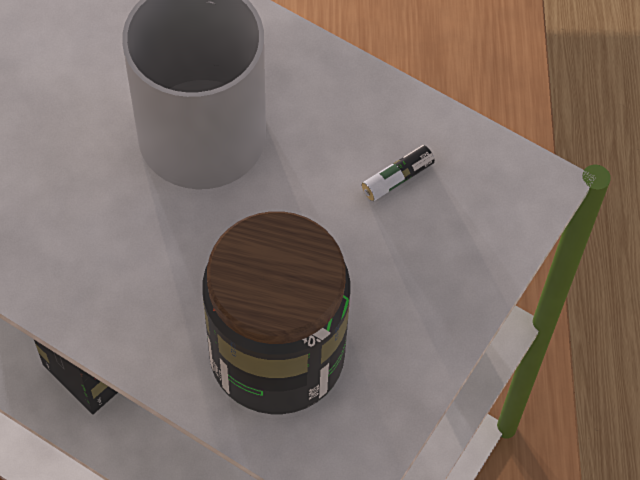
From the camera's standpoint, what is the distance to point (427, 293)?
3.254 feet

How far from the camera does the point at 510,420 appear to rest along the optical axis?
1410 mm

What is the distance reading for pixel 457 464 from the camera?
4.688 ft

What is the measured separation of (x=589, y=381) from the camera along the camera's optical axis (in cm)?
214.1

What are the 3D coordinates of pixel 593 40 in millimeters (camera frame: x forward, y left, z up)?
(2400, -420, 307)

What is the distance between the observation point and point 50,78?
1060mm

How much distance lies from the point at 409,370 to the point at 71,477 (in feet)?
1.792

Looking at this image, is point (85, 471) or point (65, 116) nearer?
point (65, 116)

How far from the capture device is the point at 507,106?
1618mm

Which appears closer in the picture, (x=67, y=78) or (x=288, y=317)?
(x=288, y=317)

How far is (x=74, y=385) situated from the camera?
1171 mm

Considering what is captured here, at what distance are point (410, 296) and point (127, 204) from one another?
19.4cm

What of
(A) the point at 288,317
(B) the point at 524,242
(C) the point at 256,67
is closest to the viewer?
(A) the point at 288,317

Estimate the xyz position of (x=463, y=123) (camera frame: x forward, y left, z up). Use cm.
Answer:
(105.0, -9.6, 7.8)

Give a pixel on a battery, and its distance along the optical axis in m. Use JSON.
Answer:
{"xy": [398, 173], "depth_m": 1.016}

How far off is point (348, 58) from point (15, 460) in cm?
56.2

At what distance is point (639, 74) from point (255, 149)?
57.79 inches

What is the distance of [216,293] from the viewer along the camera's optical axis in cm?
85.8
